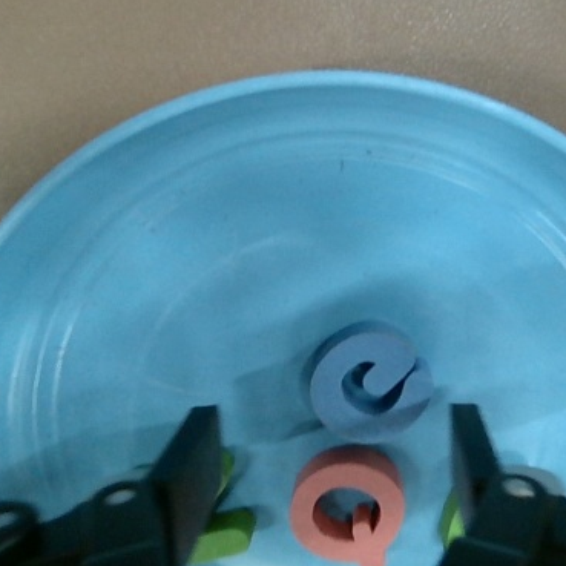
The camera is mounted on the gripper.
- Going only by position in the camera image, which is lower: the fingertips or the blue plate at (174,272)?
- the fingertips
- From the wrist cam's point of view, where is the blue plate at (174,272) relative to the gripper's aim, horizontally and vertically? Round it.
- left 4 cm, up 5 cm
